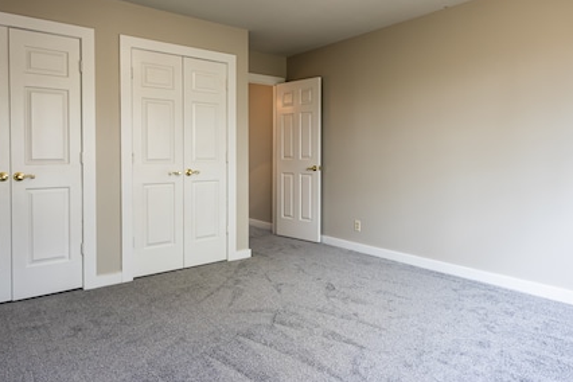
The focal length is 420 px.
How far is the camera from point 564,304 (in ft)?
9.79

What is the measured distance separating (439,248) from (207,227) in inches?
93.2

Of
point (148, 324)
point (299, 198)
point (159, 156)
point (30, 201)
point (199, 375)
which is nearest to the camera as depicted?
point (199, 375)

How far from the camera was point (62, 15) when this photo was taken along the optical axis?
3.54 meters

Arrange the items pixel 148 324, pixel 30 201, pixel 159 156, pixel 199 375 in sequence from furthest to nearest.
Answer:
pixel 159 156 → pixel 30 201 → pixel 148 324 → pixel 199 375

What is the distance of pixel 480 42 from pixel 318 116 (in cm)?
217

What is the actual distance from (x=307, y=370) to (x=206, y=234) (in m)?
2.49

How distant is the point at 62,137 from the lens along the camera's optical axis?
3.59 m

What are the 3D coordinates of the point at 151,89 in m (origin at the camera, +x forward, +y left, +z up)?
(4.01, 1.24, 0.94)

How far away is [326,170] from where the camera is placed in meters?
5.31

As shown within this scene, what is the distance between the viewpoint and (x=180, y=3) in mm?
3837

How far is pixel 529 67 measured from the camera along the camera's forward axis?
321cm

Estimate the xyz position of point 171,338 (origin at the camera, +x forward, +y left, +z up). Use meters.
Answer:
(2.66, 0.70, -0.91)

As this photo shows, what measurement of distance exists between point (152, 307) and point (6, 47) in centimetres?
223

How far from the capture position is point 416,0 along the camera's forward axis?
3609mm

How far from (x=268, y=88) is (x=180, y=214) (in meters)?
3.18

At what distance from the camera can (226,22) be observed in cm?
433

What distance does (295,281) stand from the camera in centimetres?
375

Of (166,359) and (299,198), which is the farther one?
(299,198)

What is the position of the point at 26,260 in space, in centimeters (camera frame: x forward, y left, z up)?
(349, 202, -54)

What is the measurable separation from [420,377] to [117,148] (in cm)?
310

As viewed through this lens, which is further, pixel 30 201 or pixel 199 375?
pixel 30 201

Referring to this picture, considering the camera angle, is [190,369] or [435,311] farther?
[435,311]
